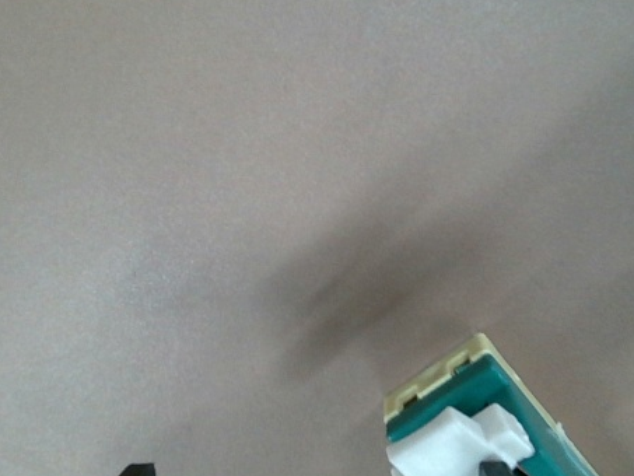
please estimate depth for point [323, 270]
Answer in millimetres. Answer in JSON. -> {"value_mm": 188}
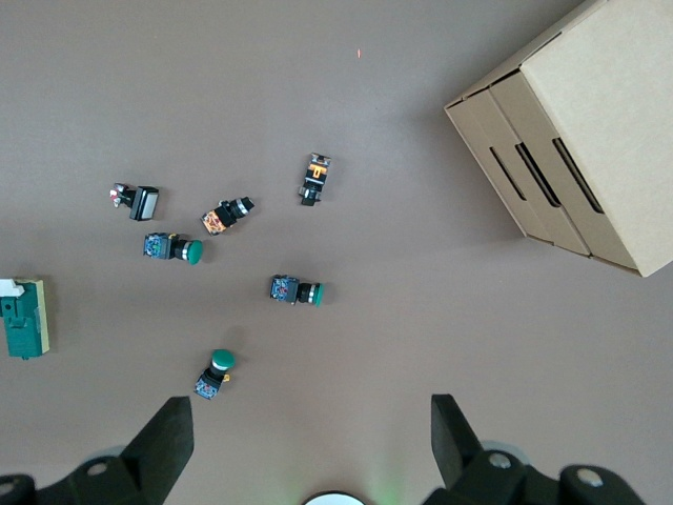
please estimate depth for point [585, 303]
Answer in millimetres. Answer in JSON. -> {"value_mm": 666}
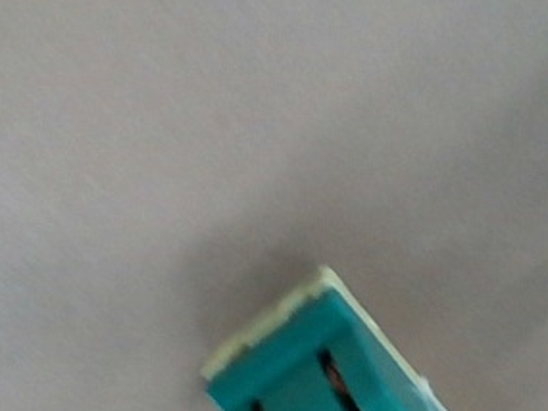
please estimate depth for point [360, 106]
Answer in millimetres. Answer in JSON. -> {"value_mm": 200}
